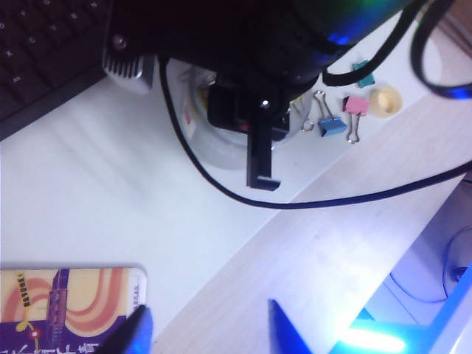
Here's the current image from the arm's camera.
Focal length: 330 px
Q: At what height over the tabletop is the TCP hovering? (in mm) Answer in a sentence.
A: The drop is 192mm.
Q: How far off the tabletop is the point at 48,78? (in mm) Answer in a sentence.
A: It's 20mm up.
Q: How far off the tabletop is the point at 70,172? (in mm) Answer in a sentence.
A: Its height is 0mm.
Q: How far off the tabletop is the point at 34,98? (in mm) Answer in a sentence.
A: It's 18mm up.
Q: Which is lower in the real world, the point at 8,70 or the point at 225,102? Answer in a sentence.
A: The point at 8,70 is lower.
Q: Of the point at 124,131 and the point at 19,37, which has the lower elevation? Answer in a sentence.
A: The point at 124,131 is lower.
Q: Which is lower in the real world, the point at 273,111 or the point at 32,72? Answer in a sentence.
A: The point at 32,72 is lower.
